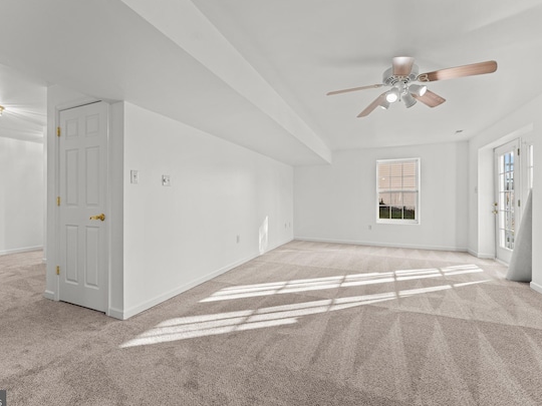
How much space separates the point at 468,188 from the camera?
6.63 metres

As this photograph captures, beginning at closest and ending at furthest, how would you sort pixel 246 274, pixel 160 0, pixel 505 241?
pixel 160 0
pixel 246 274
pixel 505 241

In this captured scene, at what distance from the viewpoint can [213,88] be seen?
2.54 m

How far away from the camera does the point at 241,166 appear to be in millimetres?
5294

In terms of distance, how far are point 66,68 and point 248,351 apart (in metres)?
2.59

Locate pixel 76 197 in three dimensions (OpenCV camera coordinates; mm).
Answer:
(-2201, -58, 3087)

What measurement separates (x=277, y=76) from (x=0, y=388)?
11.2 feet

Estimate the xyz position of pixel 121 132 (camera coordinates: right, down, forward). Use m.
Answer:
(-1.52, -0.72, 2.79)

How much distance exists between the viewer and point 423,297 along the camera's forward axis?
3.55 meters

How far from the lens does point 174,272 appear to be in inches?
137

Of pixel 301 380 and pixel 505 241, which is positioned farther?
pixel 505 241

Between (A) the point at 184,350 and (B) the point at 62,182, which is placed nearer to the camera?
(A) the point at 184,350

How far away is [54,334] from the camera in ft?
7.90

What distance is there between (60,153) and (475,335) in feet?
15.2

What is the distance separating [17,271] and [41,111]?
266 centimetres

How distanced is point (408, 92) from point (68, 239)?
4.08 m

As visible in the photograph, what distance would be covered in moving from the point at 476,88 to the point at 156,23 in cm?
372

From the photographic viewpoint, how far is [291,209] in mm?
8220

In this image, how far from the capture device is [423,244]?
7.08 meters

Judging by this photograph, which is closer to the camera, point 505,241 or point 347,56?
point 347,56

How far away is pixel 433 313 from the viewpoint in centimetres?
304

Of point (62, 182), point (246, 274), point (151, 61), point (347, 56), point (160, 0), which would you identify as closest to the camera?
point (160, 0)

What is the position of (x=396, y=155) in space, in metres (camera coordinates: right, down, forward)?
(3.17, -1.20, 7.27)
